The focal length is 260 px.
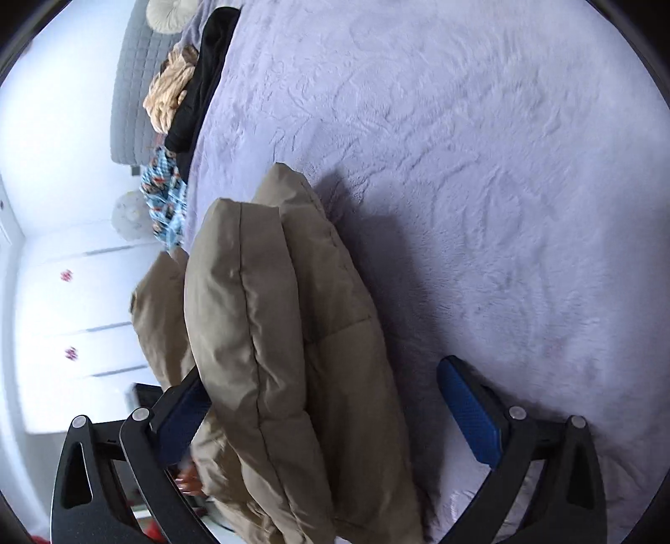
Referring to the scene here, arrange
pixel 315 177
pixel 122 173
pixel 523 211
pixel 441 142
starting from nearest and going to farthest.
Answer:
pixel 523 211 < pixel 441 142 < pixel 315 177 < pixel 122 173

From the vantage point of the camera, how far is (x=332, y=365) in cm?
9.6

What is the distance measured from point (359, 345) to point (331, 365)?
1.3cm

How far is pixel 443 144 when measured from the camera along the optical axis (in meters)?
0.09

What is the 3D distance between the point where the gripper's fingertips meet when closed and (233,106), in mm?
352

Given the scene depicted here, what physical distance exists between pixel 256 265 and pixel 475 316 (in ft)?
0.27

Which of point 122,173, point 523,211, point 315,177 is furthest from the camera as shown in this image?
point 122,173

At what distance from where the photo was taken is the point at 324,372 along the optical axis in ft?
0.32

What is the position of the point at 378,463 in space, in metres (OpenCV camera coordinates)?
(0.020, 0.071, 0.083)

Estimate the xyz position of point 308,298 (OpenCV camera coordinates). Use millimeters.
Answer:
(-8, 5, 104)

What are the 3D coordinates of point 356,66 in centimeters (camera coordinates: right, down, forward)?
(1.8, -14.0, 12.0)

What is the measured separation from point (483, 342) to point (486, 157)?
7.1 centimetres

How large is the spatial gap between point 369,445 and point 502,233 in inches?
3.68

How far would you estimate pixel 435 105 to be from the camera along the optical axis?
8.9 cm

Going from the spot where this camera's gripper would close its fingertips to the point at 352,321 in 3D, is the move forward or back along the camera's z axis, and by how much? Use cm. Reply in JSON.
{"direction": "back", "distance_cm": 3.1}

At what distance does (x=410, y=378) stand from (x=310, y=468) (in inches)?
2.41

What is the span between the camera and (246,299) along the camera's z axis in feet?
0.28

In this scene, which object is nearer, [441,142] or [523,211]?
[523,211]

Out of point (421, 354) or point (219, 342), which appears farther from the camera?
point (421, 354)

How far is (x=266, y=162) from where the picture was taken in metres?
0.21

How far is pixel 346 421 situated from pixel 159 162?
95.6 cm

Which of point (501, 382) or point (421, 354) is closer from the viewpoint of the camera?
point (501, 382)

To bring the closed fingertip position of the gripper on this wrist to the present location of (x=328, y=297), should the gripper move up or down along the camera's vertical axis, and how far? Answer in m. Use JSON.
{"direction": "up", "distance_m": 0.032}

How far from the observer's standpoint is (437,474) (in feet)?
0.32

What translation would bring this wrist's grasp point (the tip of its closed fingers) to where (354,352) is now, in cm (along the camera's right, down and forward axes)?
(0.9, -1.1, -3.4)

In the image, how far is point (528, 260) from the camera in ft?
0.23

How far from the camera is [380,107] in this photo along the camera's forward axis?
0.11m
